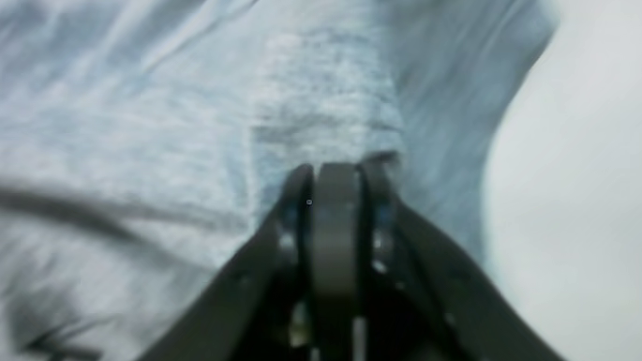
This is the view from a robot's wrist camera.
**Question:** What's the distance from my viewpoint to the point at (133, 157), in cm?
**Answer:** 20.0 centimeters

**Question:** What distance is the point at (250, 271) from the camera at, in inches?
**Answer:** 3.5 inches

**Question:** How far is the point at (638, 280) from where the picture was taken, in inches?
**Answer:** 7.2 inches

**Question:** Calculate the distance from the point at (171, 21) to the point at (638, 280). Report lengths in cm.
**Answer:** 20.4 centimeters

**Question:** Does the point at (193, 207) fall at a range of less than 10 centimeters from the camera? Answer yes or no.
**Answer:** No

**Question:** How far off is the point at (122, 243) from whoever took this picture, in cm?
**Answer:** 20.0 centimeters

